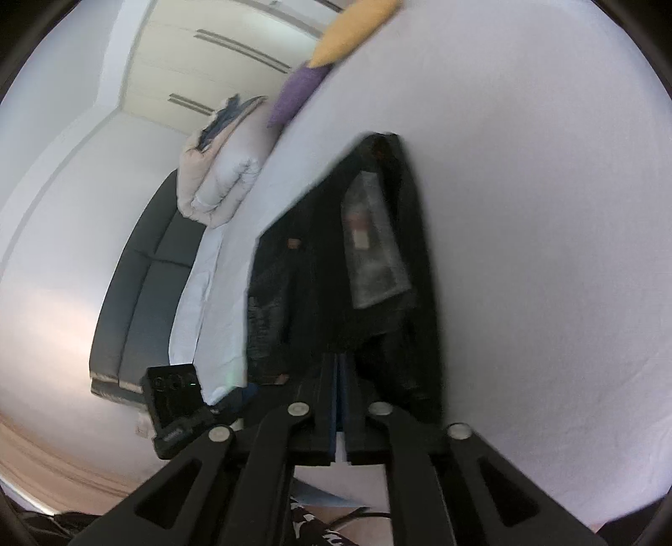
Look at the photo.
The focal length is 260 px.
The spot at column 126, row 364 lies at roughly 116.2 centimetres from the camera.
In camera coordinates, the pants seen at column 370, row 261 has a depth of 14.8 centimetres.
As for the dark bench seen at column 139, row 294 and the spot at column 242, row 172, the farther away is the dark bench seen at column 139, row 294.
Measured point to point, the pants seen at column 370, row 261 and the spot at column 204, row 155 are 116.7 centimetres apart.
Depth comparison of the spot at column 155, row 324 and the spot at column 204, row 155: the farther is the spot at column 155, row 324.
The distance separating the folded duvet seen at column 219, row 167 and the dark bench seen at column 139, row 294 is roughly 103.8 centimetres.
The z-distance from the camera to the folded duvet seen at column 219, row 167 is 98.4 centimetres.
Along the camera's viewing axis, the spot at column 371, row 421 is 7.4 centimetres out.
